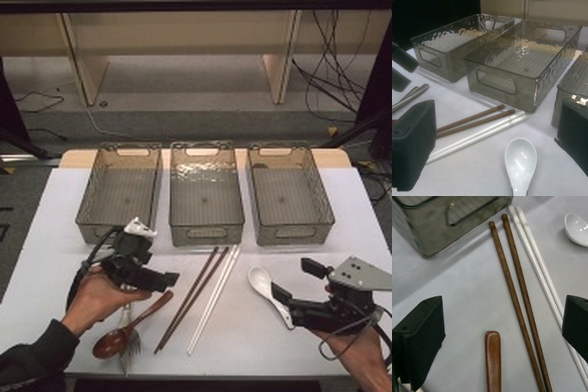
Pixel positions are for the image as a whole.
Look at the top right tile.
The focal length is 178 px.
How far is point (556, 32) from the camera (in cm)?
45.4
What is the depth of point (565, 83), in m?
0.275
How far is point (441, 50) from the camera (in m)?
0.535
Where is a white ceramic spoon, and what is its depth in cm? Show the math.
Position in the image: (520, 162)
Edge pixels: (505, 166), (536, 166)
Size in the image = 536 - 505 = 31 px
Actual size: about 3.9 cm
Distance = focal length * actual size / size in the image = 178 * 3.9 / 31 = 22.4 cm
